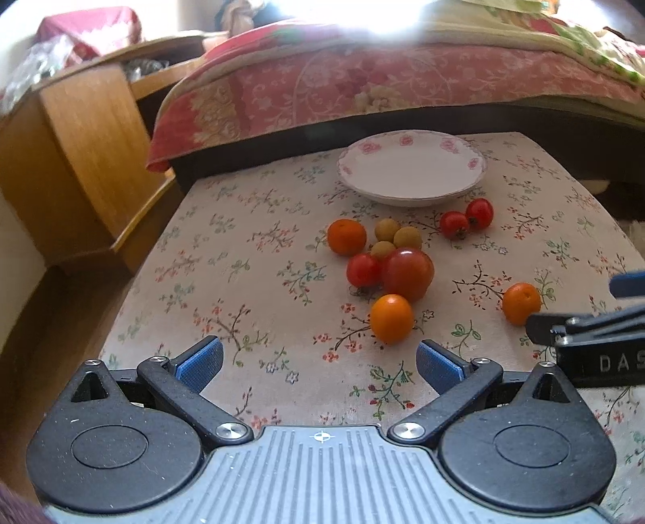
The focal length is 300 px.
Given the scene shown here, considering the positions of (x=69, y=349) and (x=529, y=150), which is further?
(x=69, y=349)

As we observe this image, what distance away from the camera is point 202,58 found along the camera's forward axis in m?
0.452

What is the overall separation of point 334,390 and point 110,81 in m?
0.989

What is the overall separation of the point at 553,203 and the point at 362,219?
0.235 m

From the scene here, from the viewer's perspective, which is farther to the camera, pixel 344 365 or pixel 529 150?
pixel 529 150

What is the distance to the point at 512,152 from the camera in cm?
35.7

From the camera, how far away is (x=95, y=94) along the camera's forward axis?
548 mm

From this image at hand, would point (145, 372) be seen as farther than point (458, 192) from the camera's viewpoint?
No

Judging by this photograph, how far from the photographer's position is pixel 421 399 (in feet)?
0.579

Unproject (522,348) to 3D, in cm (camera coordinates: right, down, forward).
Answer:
(14.7, 5.5, 18.1)

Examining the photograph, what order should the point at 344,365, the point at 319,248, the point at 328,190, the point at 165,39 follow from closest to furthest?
the point at 344,365 < the point at 319,248 < the point at 328,190 < the point at 165,39

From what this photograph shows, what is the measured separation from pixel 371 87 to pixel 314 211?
0.229 metres

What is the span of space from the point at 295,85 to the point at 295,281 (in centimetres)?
31.8

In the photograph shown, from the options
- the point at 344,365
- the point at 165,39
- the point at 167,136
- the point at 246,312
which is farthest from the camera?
the point at 165,39

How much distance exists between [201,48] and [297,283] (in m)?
1.481

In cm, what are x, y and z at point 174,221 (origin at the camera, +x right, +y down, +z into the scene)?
(-21.3, -7.3, 39.6)

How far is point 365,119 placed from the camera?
1.370ft

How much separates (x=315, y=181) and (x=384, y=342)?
0.262 m

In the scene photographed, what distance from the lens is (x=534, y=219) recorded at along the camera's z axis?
264mm

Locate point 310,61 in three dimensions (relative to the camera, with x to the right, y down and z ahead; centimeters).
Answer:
(-1.8, -32.2, 37.8)

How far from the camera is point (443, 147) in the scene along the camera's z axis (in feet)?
1.183

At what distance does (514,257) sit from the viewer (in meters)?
0.238

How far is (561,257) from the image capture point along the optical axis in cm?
22.2
